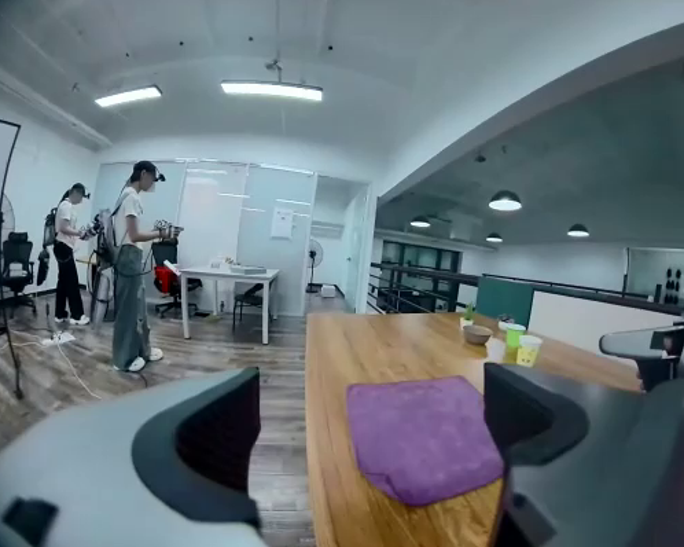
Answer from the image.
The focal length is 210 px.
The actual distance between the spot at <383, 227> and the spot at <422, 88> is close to 322cm.
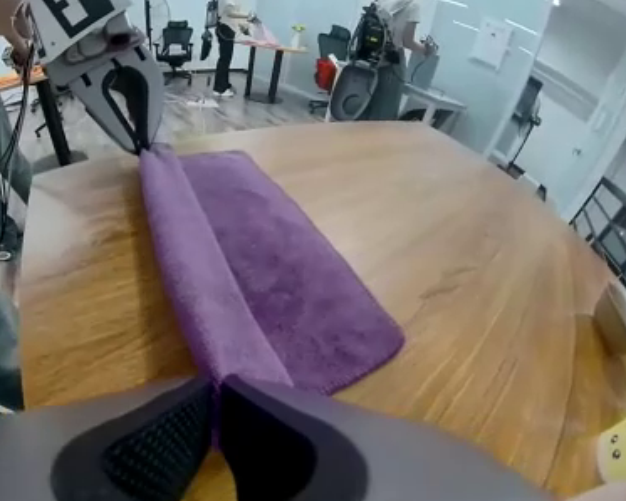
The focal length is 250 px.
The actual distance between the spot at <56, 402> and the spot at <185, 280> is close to 11cm.
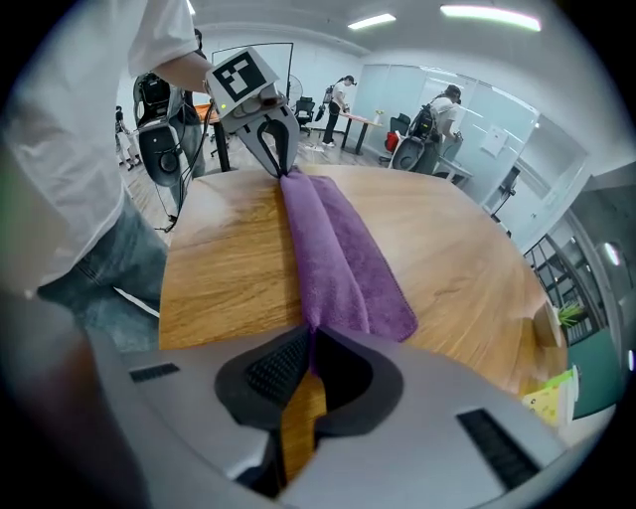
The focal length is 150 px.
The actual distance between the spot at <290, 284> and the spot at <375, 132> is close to 461cm.
